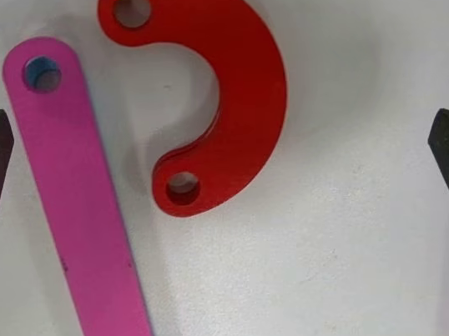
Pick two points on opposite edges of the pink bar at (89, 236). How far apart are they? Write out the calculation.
Physical span ≈ 2.0 cm
Edge pixels: (55, 246), (124, 227)
Span in pixels = √((124 − 55)² + (246 − 227)²) = 72 px
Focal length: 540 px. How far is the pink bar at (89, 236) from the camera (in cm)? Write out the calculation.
Depth = focal length × physical span ÷ span in pixels = 540 × 2.0 ÷ 72 = 15.0 cm
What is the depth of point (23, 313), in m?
0.17
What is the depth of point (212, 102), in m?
0.15
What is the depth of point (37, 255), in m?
0.16
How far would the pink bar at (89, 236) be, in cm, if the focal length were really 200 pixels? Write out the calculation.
Depth = focal length × physical span ÷ span in pixels = 200 × 2.0 ÷ 72 = 5.6 cm
